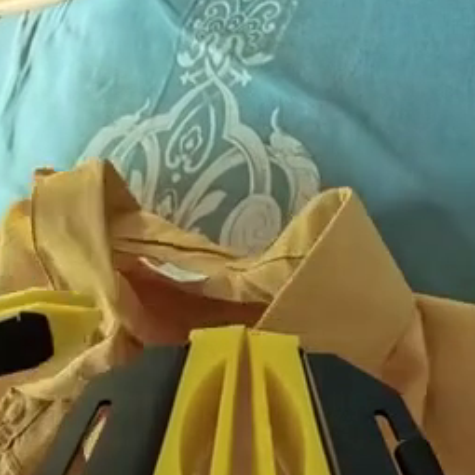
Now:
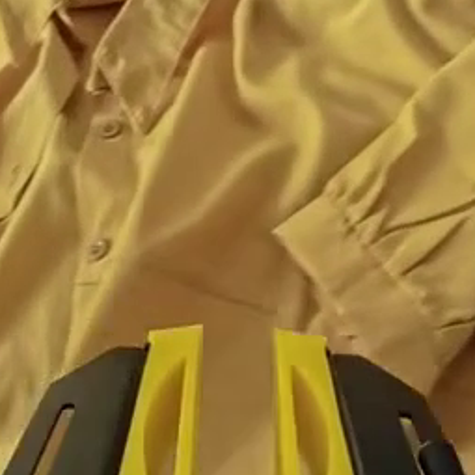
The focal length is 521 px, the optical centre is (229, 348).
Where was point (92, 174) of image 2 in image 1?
out of view
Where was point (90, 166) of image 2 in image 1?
out of view
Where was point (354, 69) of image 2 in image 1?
out of view
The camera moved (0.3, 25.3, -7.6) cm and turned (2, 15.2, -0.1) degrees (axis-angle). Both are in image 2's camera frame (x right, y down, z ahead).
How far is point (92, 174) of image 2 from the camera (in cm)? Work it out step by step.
In image 1: out of view, so can't triangulate
Depth by eye ≈ 29.9 cm
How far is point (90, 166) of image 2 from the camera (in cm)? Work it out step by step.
In image 1: out of view, so can't triangulate
Depth by eye ≈ 30.2 cm
